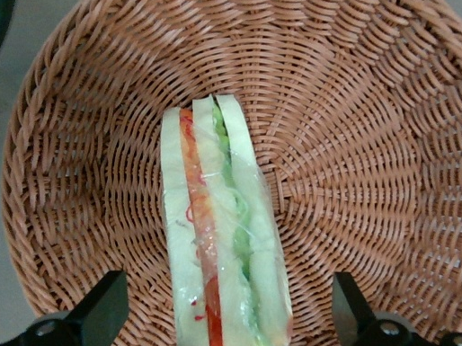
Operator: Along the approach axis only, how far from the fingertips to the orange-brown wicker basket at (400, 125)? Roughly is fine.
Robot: The orange-brown wicker basket at (400, 125): 8 cm.
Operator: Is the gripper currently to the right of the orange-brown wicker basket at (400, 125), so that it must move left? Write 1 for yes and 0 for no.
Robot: 0
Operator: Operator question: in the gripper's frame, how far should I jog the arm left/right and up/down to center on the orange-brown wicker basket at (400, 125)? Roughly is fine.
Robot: You'd move 11 cm right and 7 cm up.
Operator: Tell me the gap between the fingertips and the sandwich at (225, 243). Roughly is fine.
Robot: That's about 2 cm.
